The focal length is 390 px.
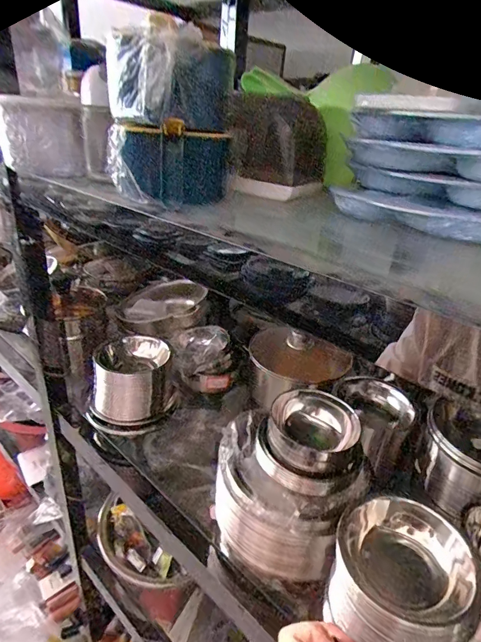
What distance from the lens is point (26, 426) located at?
1187 mm

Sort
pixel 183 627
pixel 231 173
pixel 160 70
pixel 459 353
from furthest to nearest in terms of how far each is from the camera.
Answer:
pixel 183 627, pixel 459 353, pixel 231 173, pixel 160 70

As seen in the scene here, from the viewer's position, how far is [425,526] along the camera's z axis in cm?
40.9

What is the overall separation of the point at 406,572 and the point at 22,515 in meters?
1.53

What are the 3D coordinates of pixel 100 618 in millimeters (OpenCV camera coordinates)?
(-454, 964, 1278)

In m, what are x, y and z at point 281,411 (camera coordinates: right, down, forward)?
(0.054, 0.120, 0.522)

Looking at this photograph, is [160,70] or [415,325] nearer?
[160,70]

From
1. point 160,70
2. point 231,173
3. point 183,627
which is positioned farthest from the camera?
point 183,627

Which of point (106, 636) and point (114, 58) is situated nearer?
point (114, 58)

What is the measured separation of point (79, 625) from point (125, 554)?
25.20 inches

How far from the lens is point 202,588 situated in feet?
4.10

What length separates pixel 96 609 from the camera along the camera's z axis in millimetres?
1279

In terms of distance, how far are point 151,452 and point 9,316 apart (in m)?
0.48

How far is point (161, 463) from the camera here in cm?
105.4

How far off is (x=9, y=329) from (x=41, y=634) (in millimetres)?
1089

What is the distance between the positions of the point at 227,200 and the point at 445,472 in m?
0.48

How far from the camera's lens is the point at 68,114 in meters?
0.51

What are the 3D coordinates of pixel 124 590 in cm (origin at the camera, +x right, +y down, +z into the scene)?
(-32.2, 74.5, 108.8)

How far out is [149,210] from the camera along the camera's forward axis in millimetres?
420

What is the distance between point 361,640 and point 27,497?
1.71 meters

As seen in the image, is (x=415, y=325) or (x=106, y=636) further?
(x=106, y=636)

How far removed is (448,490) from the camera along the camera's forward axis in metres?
0.56

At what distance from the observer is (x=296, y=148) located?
50.6 centimetres
